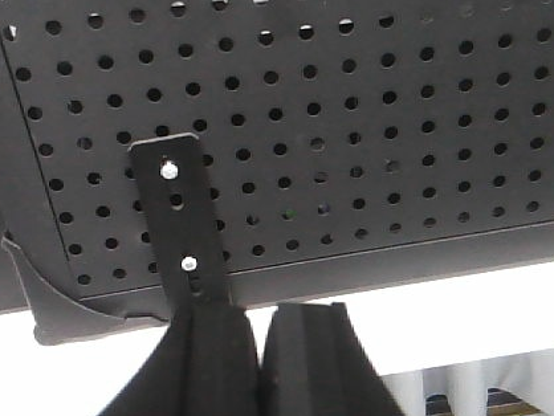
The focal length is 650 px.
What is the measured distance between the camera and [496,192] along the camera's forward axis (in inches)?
11.73

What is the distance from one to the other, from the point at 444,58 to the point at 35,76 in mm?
163

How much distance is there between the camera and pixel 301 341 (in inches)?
3.82

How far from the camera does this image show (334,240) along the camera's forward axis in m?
0.30

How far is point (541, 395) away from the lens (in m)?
1.28

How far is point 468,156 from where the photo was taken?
11.42 inches

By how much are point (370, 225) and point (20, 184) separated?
153 millimetres

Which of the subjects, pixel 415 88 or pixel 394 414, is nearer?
pixel 394 414

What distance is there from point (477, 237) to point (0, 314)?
9.45 inches

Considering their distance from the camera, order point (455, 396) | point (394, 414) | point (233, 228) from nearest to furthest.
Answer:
point (394, 414) → point (233, 228) → point (455, 396)

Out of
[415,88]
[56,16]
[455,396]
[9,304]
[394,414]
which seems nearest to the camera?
[394,414]

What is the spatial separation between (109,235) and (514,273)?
0.19 metres

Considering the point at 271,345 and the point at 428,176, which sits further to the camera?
the point at 428,176

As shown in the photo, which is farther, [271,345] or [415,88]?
[415,88]

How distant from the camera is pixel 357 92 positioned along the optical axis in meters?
0.27

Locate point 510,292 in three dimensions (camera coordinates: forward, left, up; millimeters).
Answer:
(315, -110, -40)

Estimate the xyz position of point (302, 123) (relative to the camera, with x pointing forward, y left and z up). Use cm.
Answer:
(27.2, -1.1, 3.5)

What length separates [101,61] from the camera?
0.26 m

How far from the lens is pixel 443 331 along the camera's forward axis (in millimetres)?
307

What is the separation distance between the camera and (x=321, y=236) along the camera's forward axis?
299mm

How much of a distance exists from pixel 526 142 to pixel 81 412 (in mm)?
230

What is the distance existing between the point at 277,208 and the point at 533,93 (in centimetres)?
11.8

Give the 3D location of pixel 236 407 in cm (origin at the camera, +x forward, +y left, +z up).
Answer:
(8.4, 0.5, -2.5)
